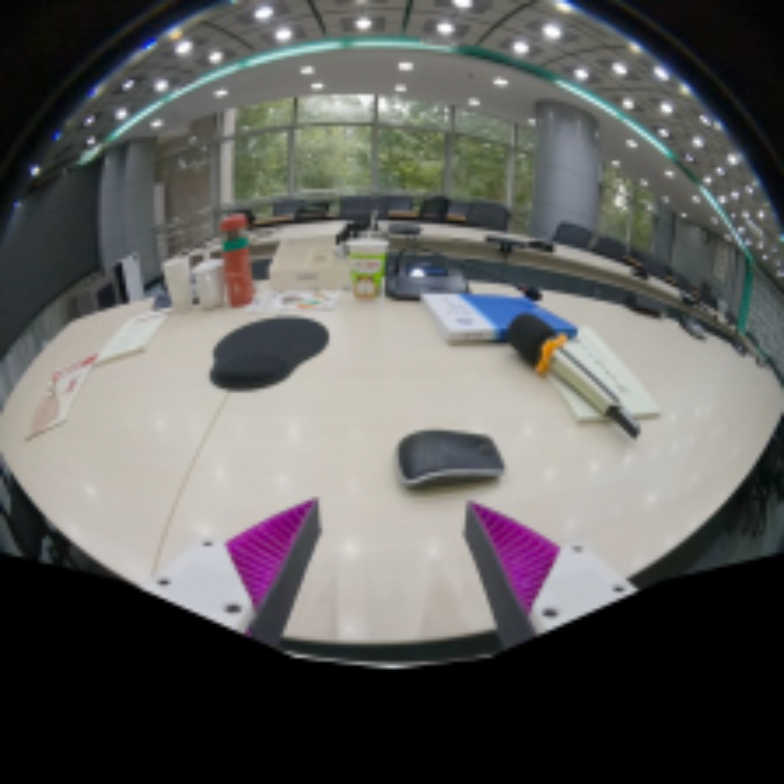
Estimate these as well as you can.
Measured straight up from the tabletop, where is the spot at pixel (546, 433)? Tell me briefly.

Its height is 0.0 cm.

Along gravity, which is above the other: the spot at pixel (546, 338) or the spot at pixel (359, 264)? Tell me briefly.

The spot at pixel (359, 264) is higher.

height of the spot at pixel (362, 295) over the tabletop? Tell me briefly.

Its height is 1.9 cm.

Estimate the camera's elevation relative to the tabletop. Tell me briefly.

The camera is at 23.7 cm.

